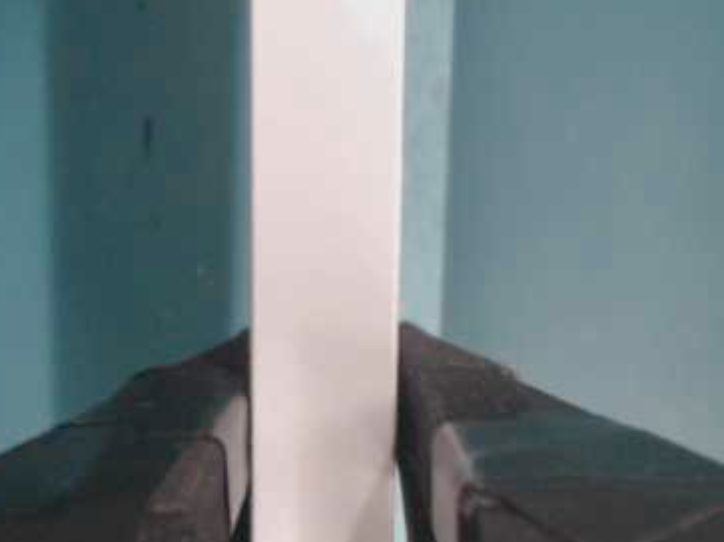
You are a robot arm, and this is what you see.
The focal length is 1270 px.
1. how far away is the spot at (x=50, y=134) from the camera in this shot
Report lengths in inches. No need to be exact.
10in
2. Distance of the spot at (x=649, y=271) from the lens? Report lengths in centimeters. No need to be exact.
25cm
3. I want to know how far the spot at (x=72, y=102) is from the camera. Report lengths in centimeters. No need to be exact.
24cm
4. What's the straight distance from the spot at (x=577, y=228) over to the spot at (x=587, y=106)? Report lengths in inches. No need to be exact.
1in
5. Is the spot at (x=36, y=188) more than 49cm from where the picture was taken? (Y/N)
N
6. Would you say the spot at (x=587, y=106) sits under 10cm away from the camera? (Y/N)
N
